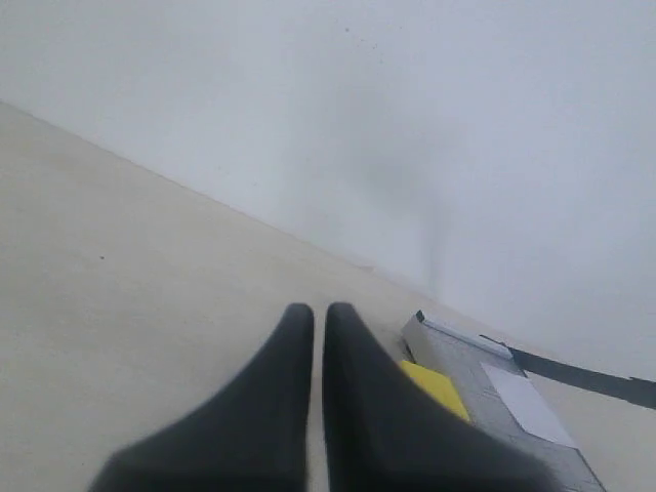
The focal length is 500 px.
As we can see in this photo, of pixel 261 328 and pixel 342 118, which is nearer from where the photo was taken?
pixel 261 328

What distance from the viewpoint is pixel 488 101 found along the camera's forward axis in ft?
2.261

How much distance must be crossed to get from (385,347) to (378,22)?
0.399 meters

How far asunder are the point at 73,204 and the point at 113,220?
40 mm

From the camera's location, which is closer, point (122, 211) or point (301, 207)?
point (122, 211)

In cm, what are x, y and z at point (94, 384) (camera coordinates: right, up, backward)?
(-15.8, -11.0, -34.7)

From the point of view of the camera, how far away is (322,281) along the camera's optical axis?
2.230ft

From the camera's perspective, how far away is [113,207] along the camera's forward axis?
0.551 m

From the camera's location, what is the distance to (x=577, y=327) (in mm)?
912

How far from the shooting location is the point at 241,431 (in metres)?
0.062

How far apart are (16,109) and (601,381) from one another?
769 mm

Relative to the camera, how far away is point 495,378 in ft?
2.046

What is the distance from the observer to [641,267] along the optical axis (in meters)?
0.867

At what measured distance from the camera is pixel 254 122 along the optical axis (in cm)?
65.8

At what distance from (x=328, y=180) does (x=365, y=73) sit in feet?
0.507

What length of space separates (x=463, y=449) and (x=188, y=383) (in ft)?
1.212

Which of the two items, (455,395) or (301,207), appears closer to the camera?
(455,395)

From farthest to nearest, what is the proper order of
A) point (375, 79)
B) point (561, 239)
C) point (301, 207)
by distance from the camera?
point (561, 239) → point (301, 207) → point (375, 79)

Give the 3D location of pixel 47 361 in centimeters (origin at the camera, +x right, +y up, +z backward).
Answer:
(-18.7, -9.3, -34.3)

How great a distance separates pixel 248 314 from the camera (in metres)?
0.519

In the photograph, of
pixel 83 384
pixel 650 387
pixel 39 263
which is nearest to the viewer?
pixel 83 384

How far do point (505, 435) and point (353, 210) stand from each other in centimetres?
35.3

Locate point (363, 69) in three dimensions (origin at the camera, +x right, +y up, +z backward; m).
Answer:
(0.048, 0.196, -0.644)
